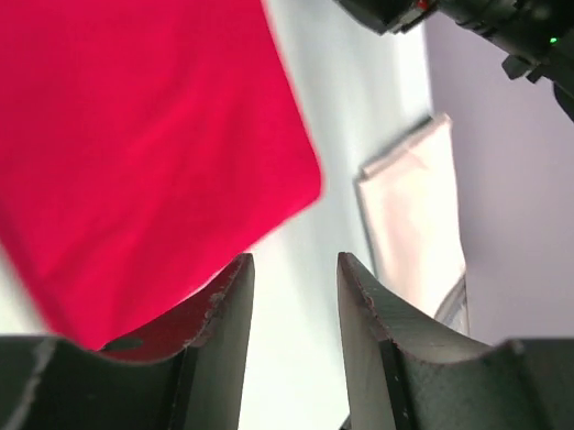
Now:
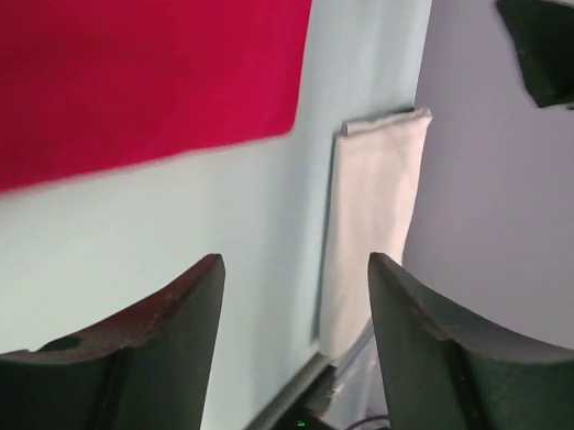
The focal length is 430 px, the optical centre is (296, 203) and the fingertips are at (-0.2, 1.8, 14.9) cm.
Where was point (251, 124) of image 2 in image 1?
[285, 201]
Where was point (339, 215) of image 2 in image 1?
[378, 241]
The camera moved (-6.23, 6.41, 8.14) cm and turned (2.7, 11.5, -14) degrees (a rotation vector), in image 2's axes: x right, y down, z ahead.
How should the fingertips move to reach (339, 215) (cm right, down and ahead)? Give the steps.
Same point in image 1: (378, 241)
Lens distortion: small
Without the rotation = (378, 241) rotated by (-2.7, -11.5, 14) degrees = (278, 269)
Parallax in x = 278 - 339 = -61 px
Pixels from centre = 278 - 296 = -18 px
Depth = (focal length * move right - pixels from centre * move ahead) / parallax = (430 * (-6.23) - (-18) * 8.14) / (-61) = (-2678.9 - (-146.52)) / (-61) = -2532.38 / (-61) = 41.5 cm
Right of the camera = (x - centre x) * depth / focal length = (339 - 296) * 41.5 / 430 = 4.2 cm
Down from the camera = (y - centre y) * depth / focal length = (215 - 203) * 41.5 / 430 = 1.2 cm
From the fingertips = (right, down, depth) - fingertips = (4.2, 1.2, 41.5) - (-0.2, 1.8, 14.9) = (4.4, -0.6, 26.6) cm
Would the fingertips close on that exact spot? no
